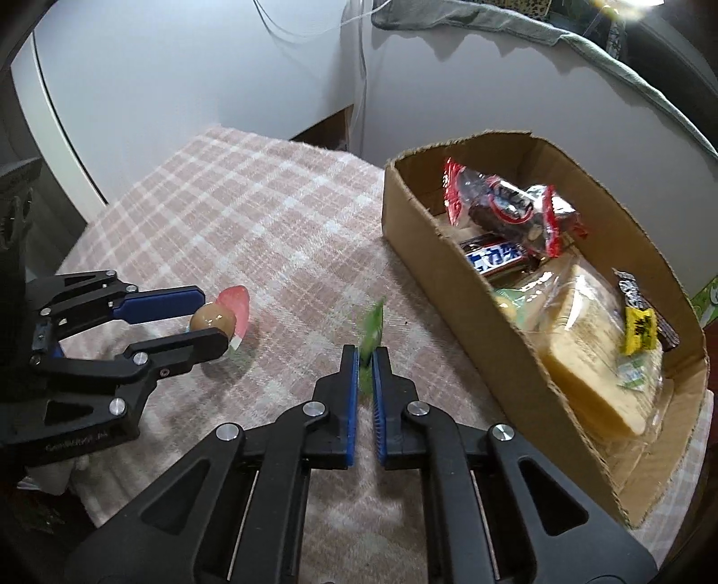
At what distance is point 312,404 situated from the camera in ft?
0.267

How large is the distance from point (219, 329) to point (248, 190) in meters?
0.161

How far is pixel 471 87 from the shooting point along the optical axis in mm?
437

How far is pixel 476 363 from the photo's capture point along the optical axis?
0.144m

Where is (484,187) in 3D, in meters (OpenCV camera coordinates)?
(0.077, -0.060, 0.153)

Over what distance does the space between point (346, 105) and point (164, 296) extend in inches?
26.91

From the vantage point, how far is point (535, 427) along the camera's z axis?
100 mm

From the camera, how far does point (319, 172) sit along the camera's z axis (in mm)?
246

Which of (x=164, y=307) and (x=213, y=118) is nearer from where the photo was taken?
(x=164, y=307)

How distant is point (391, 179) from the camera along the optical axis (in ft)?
0.476

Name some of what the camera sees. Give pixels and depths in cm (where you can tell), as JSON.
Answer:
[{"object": "small green sachet", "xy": [373, 330]}, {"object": "blue-and-brown chocolate bar", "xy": [494, 258], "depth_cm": 15.4}, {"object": "small yellow-labelled packet", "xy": [641, 330]}, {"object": "open box", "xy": [453, 310], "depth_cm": 14.2}, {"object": "dark bar", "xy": [512, 209], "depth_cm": 14.7}]

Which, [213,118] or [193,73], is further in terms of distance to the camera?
[213,118]

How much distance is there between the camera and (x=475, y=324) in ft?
0.411

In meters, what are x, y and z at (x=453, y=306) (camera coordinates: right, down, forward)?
(0.049, 0.012, 0.141)

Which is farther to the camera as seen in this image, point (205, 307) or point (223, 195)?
point (223, 195)

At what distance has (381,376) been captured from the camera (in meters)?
0.099

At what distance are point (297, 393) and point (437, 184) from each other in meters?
0.165

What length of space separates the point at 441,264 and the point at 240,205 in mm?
185
